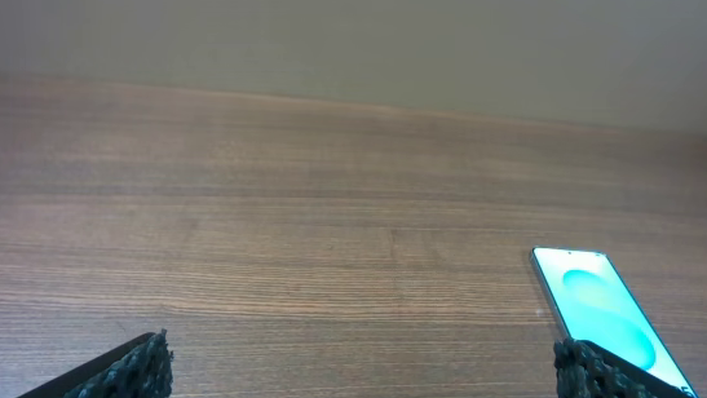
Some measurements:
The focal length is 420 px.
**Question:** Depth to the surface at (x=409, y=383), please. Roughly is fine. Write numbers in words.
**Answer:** Twenty-five centimetres.

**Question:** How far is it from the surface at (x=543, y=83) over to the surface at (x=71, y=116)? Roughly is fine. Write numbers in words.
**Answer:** Sixty-one centimetres.

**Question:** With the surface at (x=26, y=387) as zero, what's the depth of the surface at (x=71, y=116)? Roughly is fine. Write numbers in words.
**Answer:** Twenty-five centimetres.

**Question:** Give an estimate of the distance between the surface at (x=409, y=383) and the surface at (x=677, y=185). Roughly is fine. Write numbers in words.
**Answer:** Forty-seven centimetres.

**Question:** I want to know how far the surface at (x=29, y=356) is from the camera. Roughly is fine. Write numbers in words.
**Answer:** Twenty-four centimetres.

